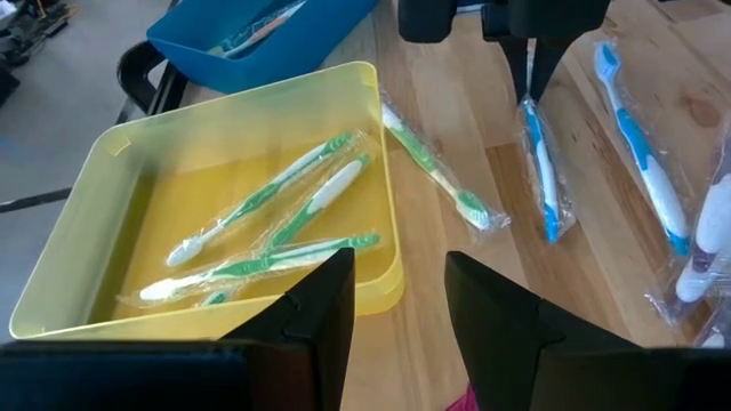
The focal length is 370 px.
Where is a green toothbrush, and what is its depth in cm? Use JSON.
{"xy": [311, 160], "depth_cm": 32.2}
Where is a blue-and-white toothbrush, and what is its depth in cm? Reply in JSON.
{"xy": [664, 195], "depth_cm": 22.7}
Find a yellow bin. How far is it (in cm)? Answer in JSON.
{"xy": [176, 164], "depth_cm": 36.2}
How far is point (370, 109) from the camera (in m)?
0.320
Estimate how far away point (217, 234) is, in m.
0.309
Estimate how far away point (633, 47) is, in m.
0.314
